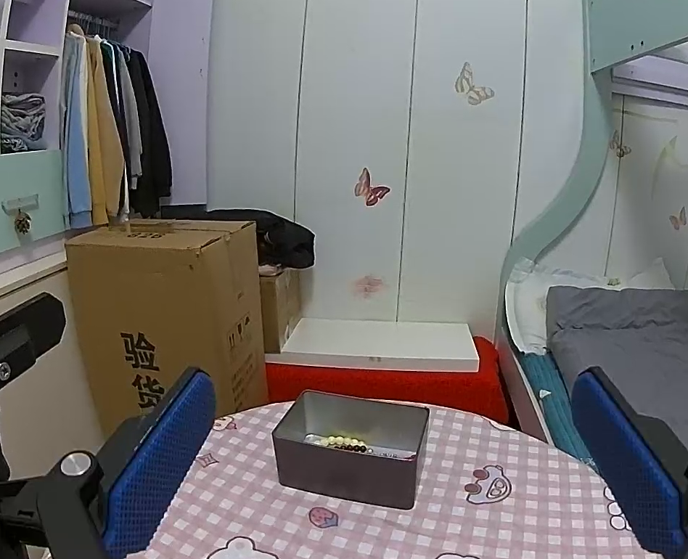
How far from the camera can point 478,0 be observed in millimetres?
1301

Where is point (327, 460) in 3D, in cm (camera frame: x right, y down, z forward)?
(-1.8, 17.2, 40.3)

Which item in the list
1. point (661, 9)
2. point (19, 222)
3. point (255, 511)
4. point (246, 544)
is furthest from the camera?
point (19, 222)

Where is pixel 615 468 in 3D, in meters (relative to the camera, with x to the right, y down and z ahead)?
(0.059, 0.044, 0.081)

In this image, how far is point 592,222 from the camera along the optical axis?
4.783ft

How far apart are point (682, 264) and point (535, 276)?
0.676 meters

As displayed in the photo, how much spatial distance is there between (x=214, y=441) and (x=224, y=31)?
148.5 cm

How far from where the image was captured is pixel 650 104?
128.8 centimetres

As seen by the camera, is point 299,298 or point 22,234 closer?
point 22,234

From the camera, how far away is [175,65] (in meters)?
1.438

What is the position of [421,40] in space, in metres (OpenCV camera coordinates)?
(0.253, -0.821, 1.376)

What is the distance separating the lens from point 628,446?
7.5cm

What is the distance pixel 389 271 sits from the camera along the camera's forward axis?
163.3 centimetres

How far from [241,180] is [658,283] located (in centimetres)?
162.8

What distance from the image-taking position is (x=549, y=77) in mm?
1340

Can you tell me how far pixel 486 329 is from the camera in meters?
1.645

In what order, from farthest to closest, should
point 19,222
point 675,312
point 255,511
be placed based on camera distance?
point 675,312 > point 19,222 > point 255,511

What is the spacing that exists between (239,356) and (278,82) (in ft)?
3.162

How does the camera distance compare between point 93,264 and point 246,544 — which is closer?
point 246,544

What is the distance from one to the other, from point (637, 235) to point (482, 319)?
691 millimetres

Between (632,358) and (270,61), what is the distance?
1.516 m

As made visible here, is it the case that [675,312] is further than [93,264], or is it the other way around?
[675,312]

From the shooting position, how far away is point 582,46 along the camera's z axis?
1281 mm
